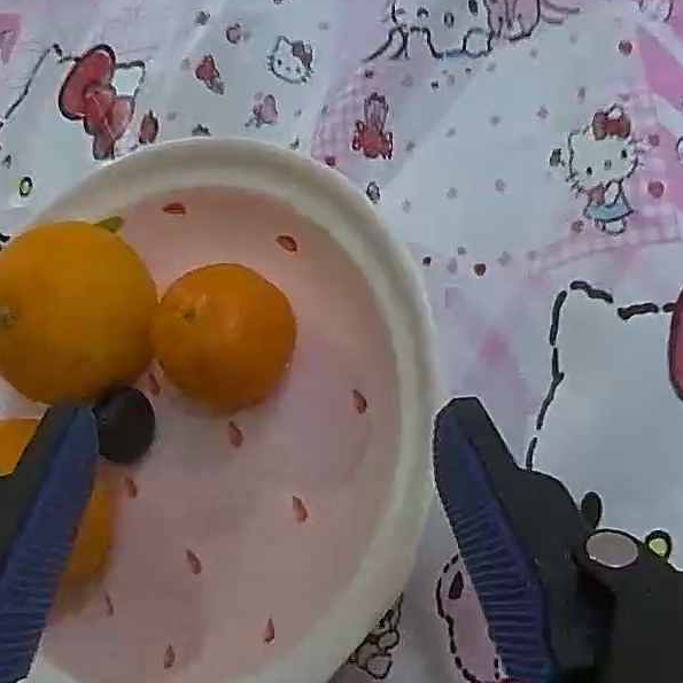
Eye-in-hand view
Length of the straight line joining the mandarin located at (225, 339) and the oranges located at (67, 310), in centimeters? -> 5.3 cm.
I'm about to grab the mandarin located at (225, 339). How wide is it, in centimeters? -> 4.4 cm.
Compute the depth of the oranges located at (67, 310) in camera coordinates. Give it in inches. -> 8.4 in.
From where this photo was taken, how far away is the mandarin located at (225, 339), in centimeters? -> 19.8 cm.
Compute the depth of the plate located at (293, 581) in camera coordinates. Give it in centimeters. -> 18.4 cm.
